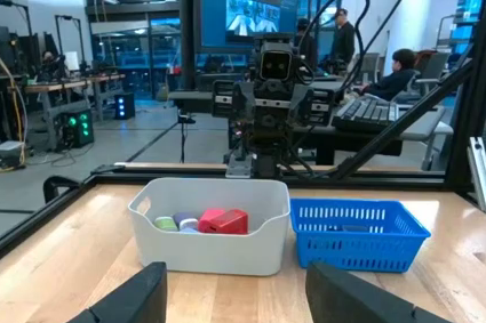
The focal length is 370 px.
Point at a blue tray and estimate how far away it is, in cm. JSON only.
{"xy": [361, 234], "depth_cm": 42.0}
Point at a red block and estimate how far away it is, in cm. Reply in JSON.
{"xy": [229, 223], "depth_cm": 48.6}
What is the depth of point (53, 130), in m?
4.349
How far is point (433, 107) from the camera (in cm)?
66.1
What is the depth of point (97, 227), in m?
0.594
